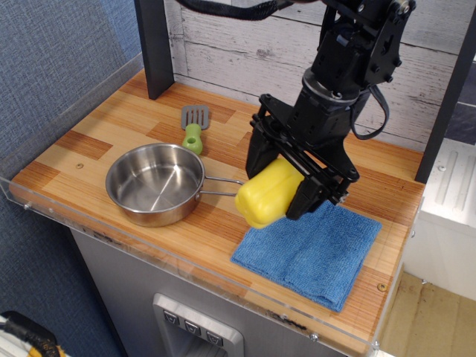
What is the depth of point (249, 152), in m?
0.371
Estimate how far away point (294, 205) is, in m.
0.350
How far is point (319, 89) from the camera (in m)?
0.295
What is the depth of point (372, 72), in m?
0.284
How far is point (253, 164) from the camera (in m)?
0.373
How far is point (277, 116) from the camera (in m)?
0.341
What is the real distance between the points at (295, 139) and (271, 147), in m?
0.051
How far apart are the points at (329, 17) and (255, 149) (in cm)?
11.8
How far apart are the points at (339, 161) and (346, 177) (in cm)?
1.6
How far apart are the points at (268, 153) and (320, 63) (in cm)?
10.0
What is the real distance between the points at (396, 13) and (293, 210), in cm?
16.2
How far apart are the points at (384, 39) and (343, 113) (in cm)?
6.7
